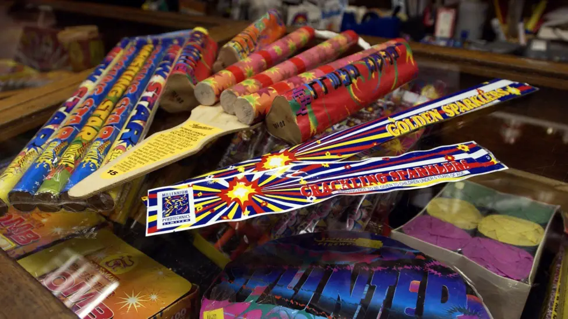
The camera is separated from the sparkler packet near (309, 185) by forty centimetres.
The camera sees the cardboard firework tube near (66, 135) at a depth of forty-six centimetres.
The front-to-back separation from pixel (46, 255) back to pixel (396, 63) is thirteen centimetres.
Going straight from the sparkler packet near (309, 185) to the cardboard firework tube near (66, 135) covers twenty centimetres.
Out of pixel (513, 268) and pixel (173, 111), closest to the camera is pixel (513, 268).
